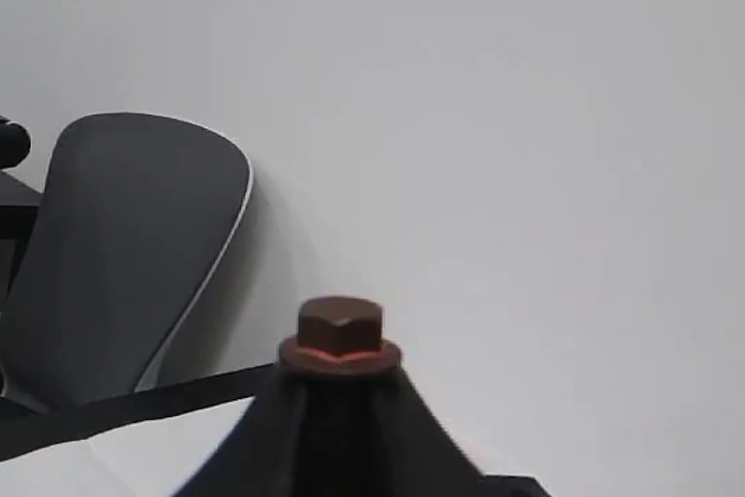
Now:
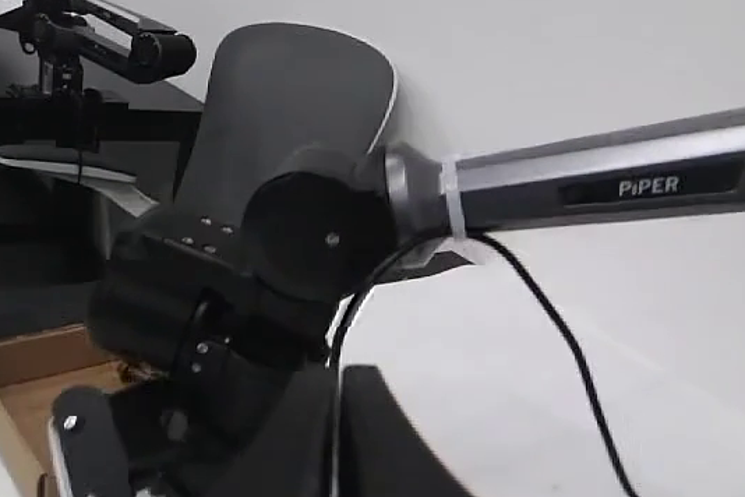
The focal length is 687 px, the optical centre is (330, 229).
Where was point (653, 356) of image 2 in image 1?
[522, 462]
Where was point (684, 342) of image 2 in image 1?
[551, 446]
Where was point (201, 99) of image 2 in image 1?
[40, 193]
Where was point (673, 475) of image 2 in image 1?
out of view
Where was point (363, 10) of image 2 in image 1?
[215, 103]
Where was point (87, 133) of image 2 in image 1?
out of view
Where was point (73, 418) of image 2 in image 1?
moved
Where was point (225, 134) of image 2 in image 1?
[64, 232]
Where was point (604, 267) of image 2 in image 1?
[468, 368]
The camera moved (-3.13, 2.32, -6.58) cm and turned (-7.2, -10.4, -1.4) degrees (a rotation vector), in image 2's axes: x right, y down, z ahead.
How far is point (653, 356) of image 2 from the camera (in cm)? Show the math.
Same point in image 1: (522, 462)
Lens distortion: small
Corrected for the turn = (522, 462) rotated by (7.2, 10.4, 1.4) degrees = (650, 388)
Disparity in y = 388 − 356 = 32 px
Pixels from centre = 388 − 229 = 159 px
Depth = (focal length × move down − pixels from centre × move ahead) ÷ disparity = (687 × 2.32 − 159 × (-6.58)) ÷ 32 = (1593.84 − (-1046.22)) ÷ 32 = 2640.06 ÷ 32 = 82.5 cm
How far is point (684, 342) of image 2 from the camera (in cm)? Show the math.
Same point in image 1: (551, 446)
Lens distortion: small
Corrected for the turn = (551, 446) rotated by (7.2, 10.4, 1.4) degrees = (684, 374)
Disparity in y = 374 − 342 = 32 px
Pixels from centre = 374 − 229 = 145 px
Depth = (focal length × move down − pixels from centre × move ahead) ÷ disparity = (687 × 2.32 − 145 × (-6.58)) ÷ 32 = (1593.84 − (-954.1)) ÷ 32 = 2547.94 ÷ 32 = 79.6 cm
